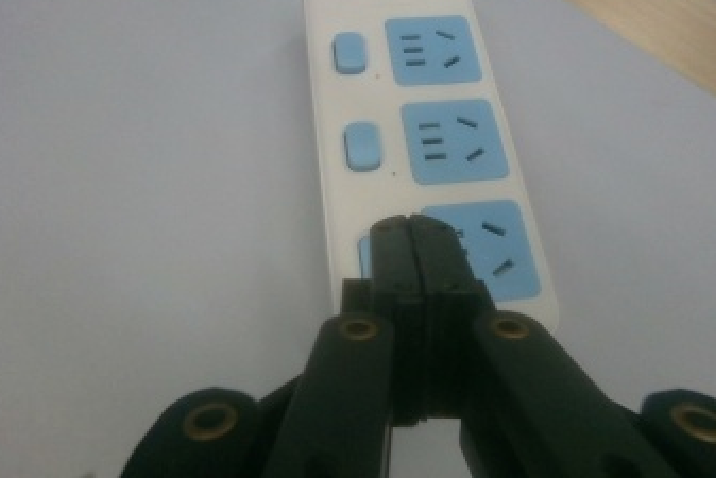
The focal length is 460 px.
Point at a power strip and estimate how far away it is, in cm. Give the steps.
Location: (415, 145)
Endpoints: (320, 159), (511, 140)
Size in pixels = √((511 − 320)² + (159 − 140)²) = 192 px
Real size ≈ 7.1 cm
Depth = focal length × real size / size in pixels = 460 × 7.1 / 192 = 17.0 cm
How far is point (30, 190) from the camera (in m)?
0.180
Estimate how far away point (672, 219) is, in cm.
19.6
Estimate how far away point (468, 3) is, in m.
0.195
